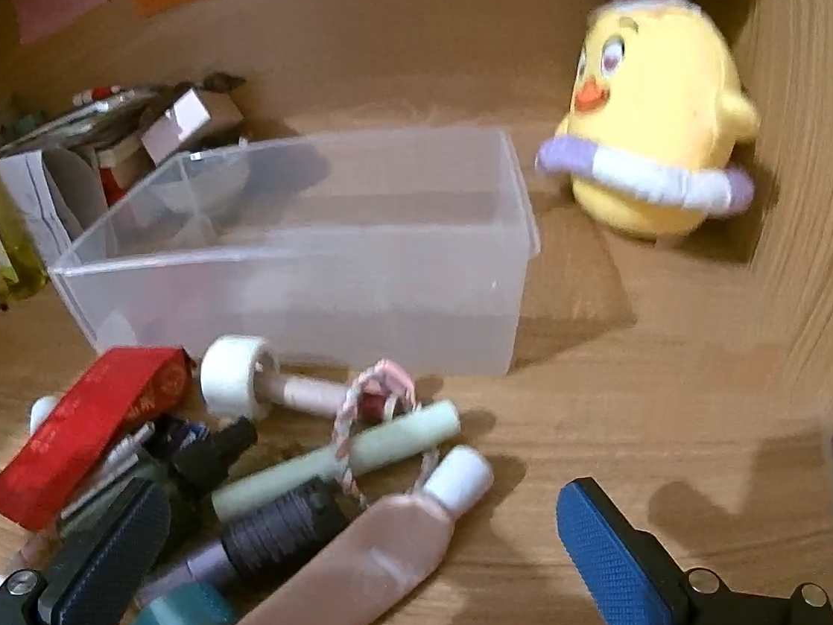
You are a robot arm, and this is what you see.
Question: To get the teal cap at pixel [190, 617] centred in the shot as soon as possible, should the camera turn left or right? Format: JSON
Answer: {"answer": "left"}

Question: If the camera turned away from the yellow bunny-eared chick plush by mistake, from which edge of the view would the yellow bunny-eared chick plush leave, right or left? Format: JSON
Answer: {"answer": "right"}

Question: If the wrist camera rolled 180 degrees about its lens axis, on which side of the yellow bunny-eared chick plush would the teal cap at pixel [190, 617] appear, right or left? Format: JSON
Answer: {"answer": "right"}

